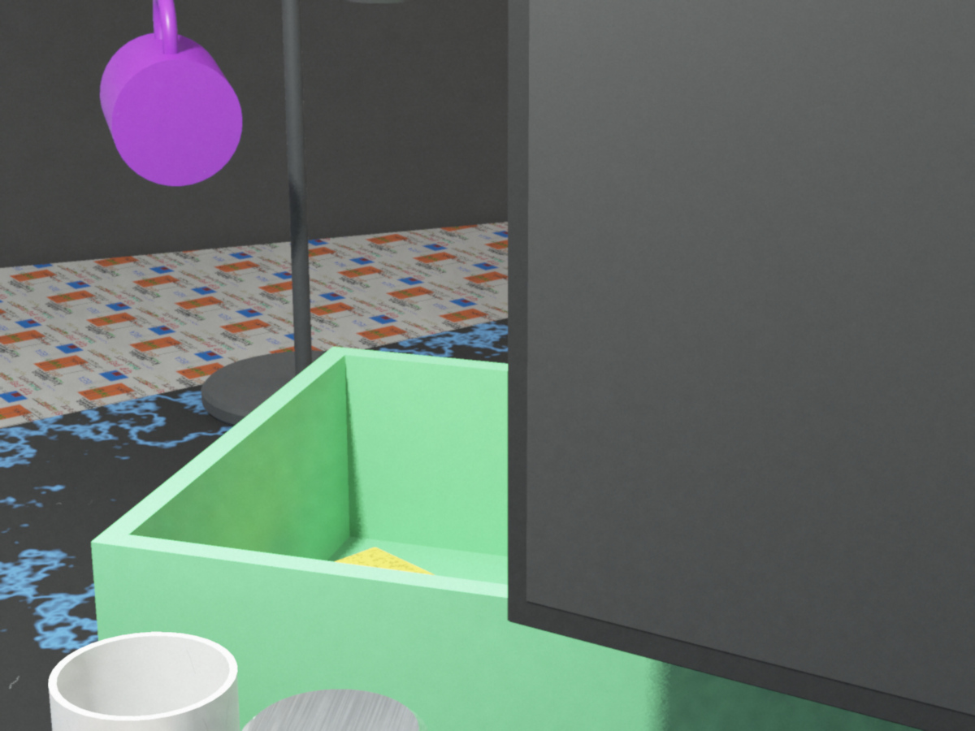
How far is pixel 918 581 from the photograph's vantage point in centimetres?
67.6

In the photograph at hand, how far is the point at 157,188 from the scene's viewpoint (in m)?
4.024

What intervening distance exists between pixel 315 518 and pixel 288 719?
0.376 m

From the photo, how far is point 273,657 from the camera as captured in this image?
88.2cm

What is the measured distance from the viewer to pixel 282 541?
1082 mm

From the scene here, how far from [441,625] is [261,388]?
1.925 ft

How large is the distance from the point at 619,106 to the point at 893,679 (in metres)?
0.226

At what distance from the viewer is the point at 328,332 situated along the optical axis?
11.662 feet

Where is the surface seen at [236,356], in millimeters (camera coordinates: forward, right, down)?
(3427, -442, -16)

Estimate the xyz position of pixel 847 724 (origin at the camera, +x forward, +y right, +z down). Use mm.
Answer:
(806, 150, 149)

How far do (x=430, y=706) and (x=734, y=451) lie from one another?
23.4cm

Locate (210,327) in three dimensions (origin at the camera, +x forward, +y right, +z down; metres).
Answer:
(3.584, -0.511, -0.070)

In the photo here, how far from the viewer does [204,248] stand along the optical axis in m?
4.098

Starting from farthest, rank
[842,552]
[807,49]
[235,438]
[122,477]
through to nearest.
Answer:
[122,477], [235,438], [842,552], [807,49]

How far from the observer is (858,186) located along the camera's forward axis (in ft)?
2.122

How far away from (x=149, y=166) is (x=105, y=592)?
1.340 ft

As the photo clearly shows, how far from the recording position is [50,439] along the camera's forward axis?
135.2 cm

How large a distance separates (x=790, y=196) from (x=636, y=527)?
0.145 m

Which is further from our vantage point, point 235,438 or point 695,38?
point 235,438

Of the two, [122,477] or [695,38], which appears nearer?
[695,38]

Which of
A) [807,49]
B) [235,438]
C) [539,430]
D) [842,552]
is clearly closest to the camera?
[807,49]

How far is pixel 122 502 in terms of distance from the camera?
124.5cm
